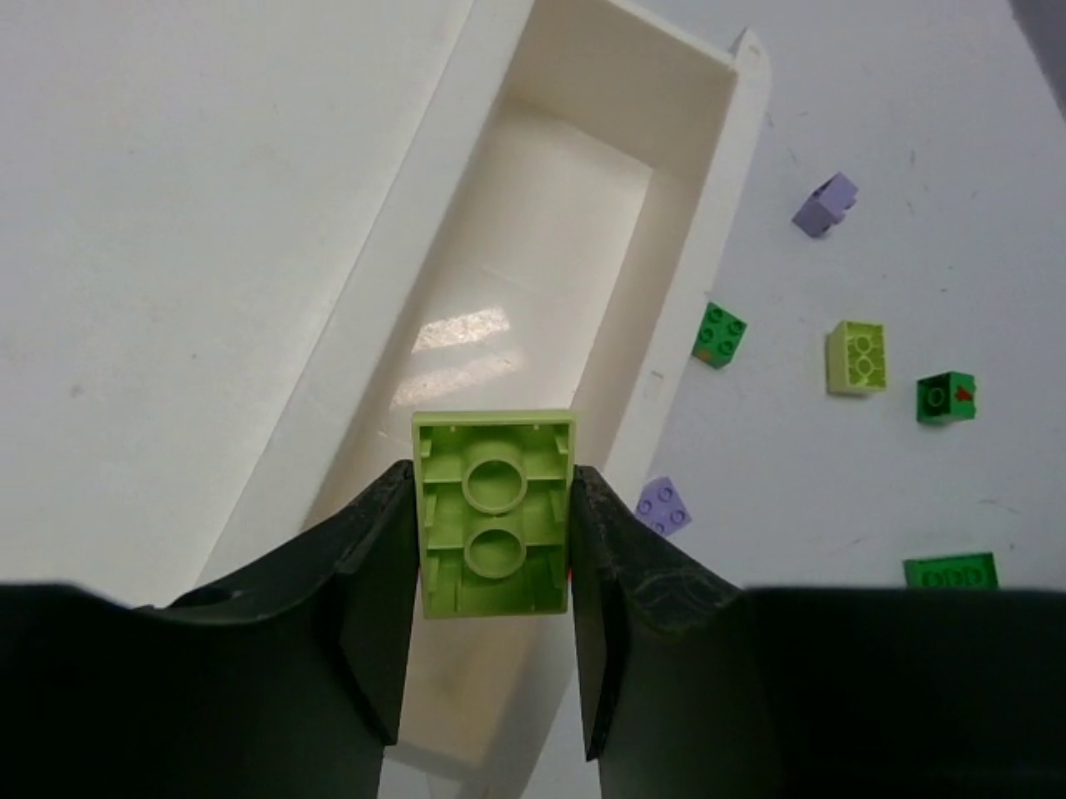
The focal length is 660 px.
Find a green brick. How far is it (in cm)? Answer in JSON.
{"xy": [493, 470], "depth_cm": 13.8}
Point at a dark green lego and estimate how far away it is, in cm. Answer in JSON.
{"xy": [945, 395], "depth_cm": 45.5}
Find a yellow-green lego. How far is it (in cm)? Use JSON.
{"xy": [856, 365], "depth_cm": 44.9}
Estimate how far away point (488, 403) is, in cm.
24.6
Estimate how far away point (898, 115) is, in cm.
52.1
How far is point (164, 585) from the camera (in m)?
0.148
